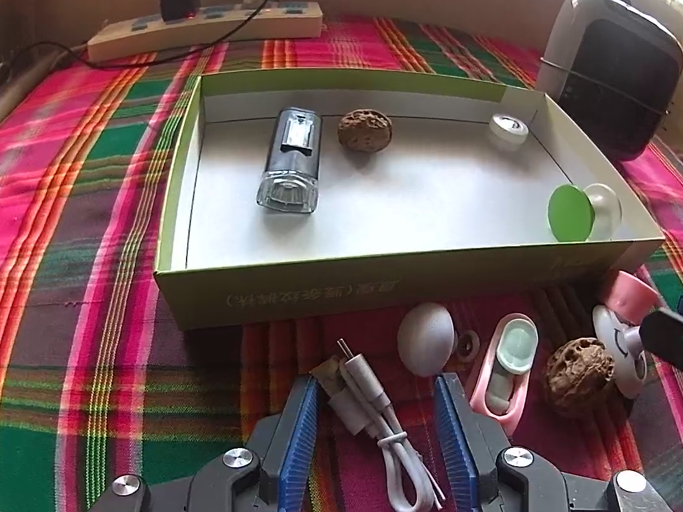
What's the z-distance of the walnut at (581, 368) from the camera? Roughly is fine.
12 cm
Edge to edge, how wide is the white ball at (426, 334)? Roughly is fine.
2 cm
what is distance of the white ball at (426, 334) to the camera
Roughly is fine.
12 cm
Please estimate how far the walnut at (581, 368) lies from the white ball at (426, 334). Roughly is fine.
6 cm
